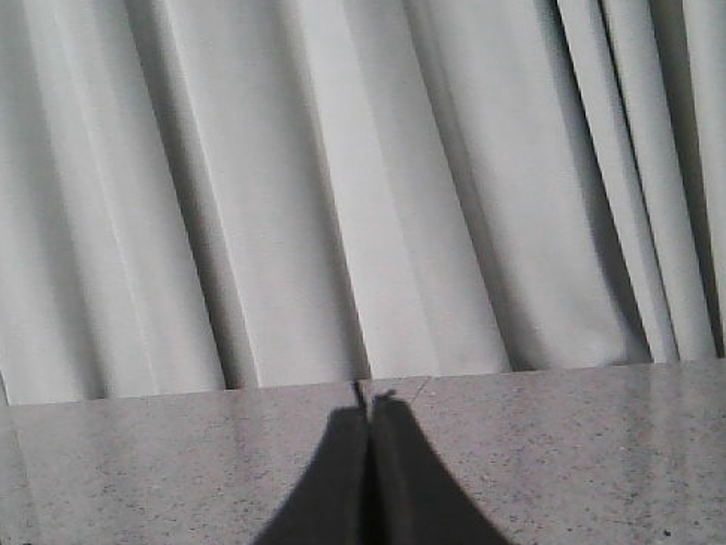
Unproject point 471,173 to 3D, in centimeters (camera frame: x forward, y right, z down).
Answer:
(63.9, 9.5, -8.7)

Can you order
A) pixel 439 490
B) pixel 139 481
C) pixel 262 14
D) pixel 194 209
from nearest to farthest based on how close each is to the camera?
pixel 439 490 < pixel 139 481 < pixel 262 14 < pixel 194 209

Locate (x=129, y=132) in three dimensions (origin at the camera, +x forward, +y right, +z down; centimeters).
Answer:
(69.3, -22.0, -13.2)

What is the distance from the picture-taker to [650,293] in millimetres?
579

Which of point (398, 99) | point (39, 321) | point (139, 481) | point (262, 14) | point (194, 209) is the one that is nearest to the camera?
point (139, 481)

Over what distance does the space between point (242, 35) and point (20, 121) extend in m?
0.277

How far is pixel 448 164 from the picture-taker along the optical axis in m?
0.636

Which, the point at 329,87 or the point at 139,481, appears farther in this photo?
the point at 329,87

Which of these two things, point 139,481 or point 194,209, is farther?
point 194,209

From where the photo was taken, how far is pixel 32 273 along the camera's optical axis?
771 mm

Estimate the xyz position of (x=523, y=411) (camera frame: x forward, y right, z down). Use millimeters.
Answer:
(530, 116, 100)

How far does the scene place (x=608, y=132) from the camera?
1.854 feet

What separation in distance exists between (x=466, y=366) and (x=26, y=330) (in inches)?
18.63

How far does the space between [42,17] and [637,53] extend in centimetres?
56.4

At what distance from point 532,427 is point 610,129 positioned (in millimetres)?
238

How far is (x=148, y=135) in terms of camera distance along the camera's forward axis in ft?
2.306

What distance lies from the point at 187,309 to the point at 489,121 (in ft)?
1.114

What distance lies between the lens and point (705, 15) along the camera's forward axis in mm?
531

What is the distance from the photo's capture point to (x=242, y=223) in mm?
677

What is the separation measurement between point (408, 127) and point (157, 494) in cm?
33.9

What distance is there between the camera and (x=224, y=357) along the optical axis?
2.432ft

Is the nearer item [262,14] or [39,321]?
[262,14]

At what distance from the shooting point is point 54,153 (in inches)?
30.89
